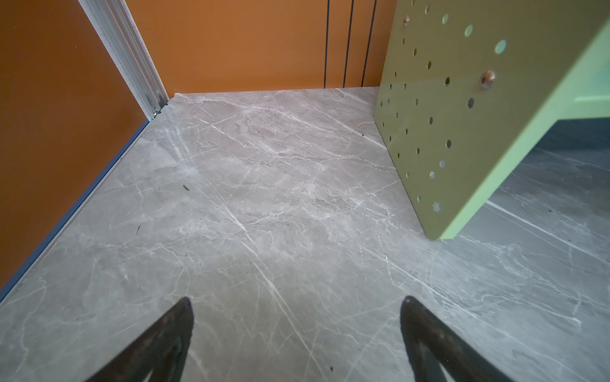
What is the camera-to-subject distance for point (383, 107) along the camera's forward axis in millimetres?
276

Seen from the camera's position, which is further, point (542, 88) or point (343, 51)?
point (343, 51)

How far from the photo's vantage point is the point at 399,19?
219mm

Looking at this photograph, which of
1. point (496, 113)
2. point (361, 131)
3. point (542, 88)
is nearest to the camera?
point (542, 88)

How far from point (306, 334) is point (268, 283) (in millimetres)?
45

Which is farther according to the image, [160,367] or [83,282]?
[83,282]

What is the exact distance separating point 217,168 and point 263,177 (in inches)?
2.47

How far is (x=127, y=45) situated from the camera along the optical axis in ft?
1.167

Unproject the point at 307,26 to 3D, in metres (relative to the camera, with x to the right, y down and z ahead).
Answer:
(0.017, -0.250, 0.357)

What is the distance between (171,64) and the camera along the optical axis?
15.83 inches

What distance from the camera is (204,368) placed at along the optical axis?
5.58 inches

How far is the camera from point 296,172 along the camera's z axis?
0.257 meters

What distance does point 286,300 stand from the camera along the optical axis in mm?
166

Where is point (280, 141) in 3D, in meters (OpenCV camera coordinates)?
(-0.024, -0.059, 0.297)

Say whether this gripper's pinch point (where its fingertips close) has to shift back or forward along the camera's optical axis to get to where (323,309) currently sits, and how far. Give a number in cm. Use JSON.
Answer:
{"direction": "forward", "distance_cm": 6.7}

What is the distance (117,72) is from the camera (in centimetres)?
36.3

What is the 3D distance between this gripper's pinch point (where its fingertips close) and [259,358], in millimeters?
79

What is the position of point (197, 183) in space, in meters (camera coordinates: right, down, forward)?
(-0.118, -0.004, 0.253)

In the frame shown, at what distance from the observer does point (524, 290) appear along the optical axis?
0.162m

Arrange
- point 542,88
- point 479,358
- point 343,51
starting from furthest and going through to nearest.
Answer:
point 343,51, point 542,88, point 479,358

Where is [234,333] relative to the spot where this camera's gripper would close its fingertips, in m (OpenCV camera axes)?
(-0.044, 0.047, 0.059)

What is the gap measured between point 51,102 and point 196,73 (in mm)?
213

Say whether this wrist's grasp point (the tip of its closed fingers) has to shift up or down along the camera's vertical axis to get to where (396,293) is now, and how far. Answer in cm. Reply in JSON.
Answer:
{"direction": "down", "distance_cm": 2.6}

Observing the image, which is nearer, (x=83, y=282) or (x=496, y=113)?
(x=496, y=113)

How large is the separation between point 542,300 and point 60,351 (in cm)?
35.1

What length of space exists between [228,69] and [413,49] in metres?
0.330

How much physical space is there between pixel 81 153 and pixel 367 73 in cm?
47.3
